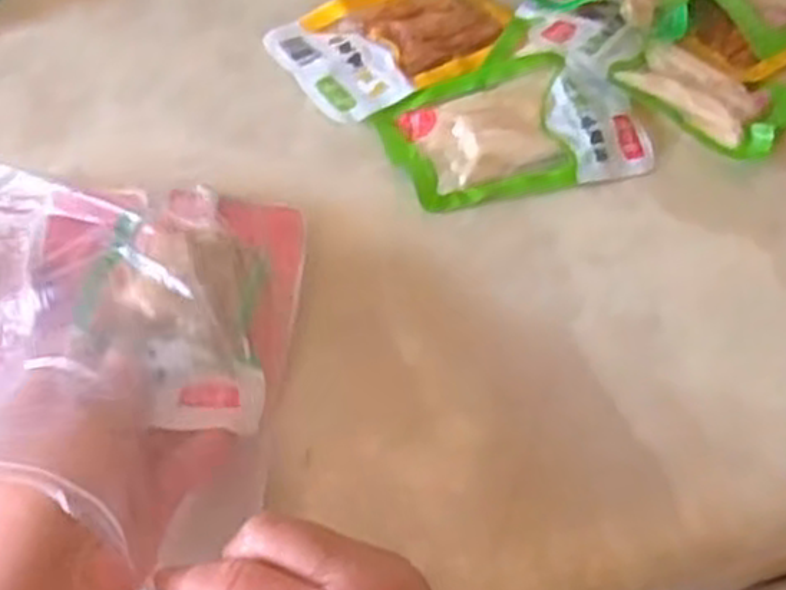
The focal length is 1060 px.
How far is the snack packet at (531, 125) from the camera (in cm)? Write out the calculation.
Edges: (386, 153), (633, 107)
Actual size ≈ 13.0 cm
Apparent size = √((633 − 386)² + (153 − 107)²) = 251 px
Depth = focal length × actual size ÷ apparent size = 1060 × 13.0 ÷ 251 = 54.9 cm
